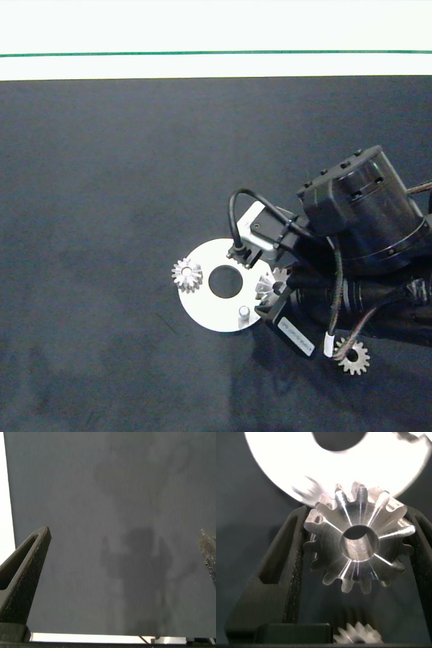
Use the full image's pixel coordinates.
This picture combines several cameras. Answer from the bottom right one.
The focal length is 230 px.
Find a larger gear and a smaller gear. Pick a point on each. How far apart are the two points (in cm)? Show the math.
Larger gear: pixel (355, 633), depth ~ 18.6 cm
Smaller gear: pixel (359, 543), depth ~ 11.1 cm
Difference across the image ~ 8.0 cm
Depth difference = 18.6 - 11.1 = 7.5 cm
Straight-line distance = sqrt(difference across the image**2 + depth difference**2) = sqrt(8.0**2 + 7.5**2) = 11.0 cm
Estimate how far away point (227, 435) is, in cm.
17.5
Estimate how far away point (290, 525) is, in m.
0.100
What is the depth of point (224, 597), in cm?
20.6
